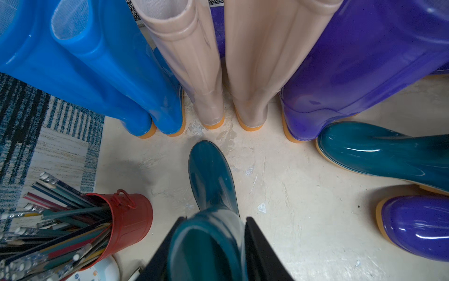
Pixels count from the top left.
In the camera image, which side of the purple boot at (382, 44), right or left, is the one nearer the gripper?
Left
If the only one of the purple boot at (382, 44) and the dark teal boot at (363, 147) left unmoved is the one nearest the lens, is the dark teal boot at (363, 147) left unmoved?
No
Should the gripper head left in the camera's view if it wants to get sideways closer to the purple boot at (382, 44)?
No
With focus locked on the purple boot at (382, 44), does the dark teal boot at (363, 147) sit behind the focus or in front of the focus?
Behind the focus
